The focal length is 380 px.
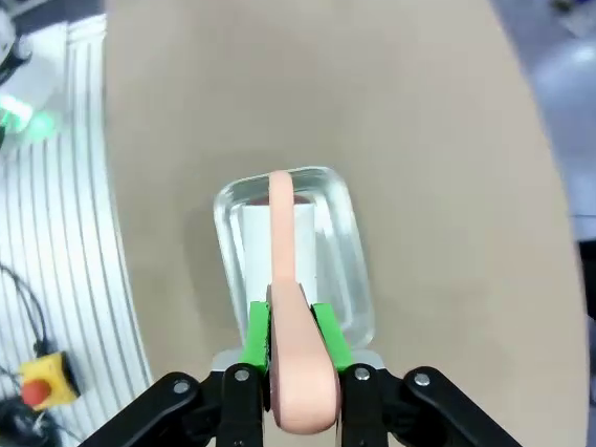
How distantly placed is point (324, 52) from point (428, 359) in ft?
1.298

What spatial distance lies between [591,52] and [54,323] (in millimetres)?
2304

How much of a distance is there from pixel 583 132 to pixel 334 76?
1482 mm

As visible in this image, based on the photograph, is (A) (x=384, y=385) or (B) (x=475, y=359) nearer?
(A) (x=384, y=385)

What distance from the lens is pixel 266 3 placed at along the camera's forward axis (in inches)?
17.77

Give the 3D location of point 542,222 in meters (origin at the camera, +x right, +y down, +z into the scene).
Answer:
(0.336, -0.003, 0.449)

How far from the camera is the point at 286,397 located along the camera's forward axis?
0.103 metres

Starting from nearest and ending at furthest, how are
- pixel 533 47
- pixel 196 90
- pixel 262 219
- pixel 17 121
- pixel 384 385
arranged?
pixel 384 385 < pixel 262 219 < pixel 196 90 < pixel 17 121 < pixel 533 47

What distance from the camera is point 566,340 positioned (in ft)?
1.411

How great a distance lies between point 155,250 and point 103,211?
0.206 metres

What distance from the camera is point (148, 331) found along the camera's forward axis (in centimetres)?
38.4

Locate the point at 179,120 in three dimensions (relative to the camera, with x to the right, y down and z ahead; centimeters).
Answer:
(-13.8, -12.1, 41.8)

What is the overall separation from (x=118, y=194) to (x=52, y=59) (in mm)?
391

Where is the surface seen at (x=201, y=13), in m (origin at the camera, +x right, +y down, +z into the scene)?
(-0.128, -0.279, 0.440)

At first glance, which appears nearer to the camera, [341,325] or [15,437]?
[341,325]

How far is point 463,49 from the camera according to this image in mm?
474

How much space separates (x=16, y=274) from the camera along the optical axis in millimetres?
506

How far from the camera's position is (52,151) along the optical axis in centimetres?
53.6

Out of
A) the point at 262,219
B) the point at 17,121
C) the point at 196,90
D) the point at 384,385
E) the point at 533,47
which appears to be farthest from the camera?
the point at 533,47

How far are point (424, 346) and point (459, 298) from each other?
0.235ft

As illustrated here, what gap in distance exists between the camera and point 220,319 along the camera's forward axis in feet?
1.292

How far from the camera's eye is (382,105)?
0.446m
